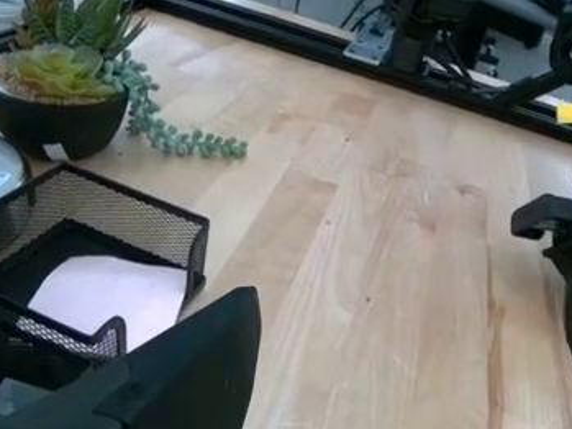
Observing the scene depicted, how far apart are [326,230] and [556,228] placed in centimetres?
17.9

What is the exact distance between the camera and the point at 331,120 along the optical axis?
1.921ft

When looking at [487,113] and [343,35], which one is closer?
[487,113]

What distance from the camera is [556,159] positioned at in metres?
0.611

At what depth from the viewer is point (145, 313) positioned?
314 mm

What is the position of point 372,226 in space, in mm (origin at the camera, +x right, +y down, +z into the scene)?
(73, 10, 437)

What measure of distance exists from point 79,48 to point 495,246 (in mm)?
369

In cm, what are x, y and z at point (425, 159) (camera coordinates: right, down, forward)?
(14.9, -5.8, 55.0)

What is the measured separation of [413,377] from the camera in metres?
0.318

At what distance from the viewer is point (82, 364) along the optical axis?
25.3cm

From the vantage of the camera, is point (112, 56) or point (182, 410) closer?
point (182, 410)

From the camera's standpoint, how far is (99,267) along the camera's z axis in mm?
338

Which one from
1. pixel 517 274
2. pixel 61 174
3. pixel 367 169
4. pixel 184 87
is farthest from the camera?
pixel 184 87

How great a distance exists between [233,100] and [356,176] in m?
0.168

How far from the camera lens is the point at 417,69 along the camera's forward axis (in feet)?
2.307

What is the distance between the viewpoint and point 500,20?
1.053 m

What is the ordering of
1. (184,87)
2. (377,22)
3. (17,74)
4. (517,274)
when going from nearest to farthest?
1. (17,74)
2. (517,274)
3. (184,87)
4. (377,22)

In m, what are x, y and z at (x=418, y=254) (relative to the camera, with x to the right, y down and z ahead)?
(0.107, 0.032, 0.416)

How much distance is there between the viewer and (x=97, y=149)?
44.5 centimetres

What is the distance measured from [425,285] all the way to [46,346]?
249 mm

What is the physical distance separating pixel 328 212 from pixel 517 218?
0.156m

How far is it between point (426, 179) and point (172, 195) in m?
0.245

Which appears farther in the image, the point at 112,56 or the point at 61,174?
the point at 112,56
